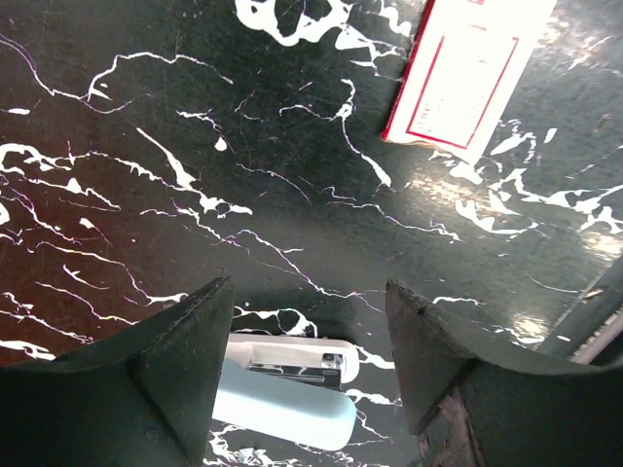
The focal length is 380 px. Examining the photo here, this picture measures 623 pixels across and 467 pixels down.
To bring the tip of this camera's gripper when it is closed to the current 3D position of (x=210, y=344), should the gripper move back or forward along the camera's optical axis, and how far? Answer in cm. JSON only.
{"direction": "back", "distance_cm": 3.1}

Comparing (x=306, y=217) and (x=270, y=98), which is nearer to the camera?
(x=270, y=98)

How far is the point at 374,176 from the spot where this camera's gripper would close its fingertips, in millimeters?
61

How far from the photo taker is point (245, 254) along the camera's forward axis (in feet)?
0.66

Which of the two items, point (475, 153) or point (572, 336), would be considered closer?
point (475, 153)

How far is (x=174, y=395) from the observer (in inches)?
3.46

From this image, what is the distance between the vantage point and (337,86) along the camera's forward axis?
0.16 metres

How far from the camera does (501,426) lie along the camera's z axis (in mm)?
60

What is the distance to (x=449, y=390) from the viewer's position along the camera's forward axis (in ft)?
0.27

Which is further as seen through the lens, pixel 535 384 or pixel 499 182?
pixel 499 182

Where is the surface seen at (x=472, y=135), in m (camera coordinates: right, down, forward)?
(0.063, -0.040, 0.150)

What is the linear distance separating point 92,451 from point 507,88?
16.1cm

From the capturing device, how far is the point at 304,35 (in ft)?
0.48

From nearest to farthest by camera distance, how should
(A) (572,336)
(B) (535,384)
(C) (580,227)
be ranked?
(B) (535,384) < (C) (580,227) < (A) (572,336)

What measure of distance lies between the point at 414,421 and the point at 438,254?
98 millimetres

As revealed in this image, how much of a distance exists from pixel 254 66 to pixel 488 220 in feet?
0.41

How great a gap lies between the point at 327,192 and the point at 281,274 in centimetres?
5.4

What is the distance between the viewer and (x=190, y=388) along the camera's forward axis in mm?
99

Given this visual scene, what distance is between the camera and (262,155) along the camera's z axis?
17.3 centimetres

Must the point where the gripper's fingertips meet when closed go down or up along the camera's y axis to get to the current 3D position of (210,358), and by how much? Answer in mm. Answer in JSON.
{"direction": "down", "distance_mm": 19}

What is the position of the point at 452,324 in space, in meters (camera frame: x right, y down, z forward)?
(0.036, 0.022, 0.097)

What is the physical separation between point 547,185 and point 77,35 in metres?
0.21

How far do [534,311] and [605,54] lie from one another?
12.4 cm

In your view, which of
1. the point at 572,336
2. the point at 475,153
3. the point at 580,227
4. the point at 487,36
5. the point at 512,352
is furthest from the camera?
the point at 572,336

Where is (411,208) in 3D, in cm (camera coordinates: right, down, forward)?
(4.6, -1.3, 17.9)

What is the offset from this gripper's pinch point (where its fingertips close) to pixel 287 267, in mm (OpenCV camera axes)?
(-12, -3, 53)

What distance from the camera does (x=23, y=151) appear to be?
0.18 meters
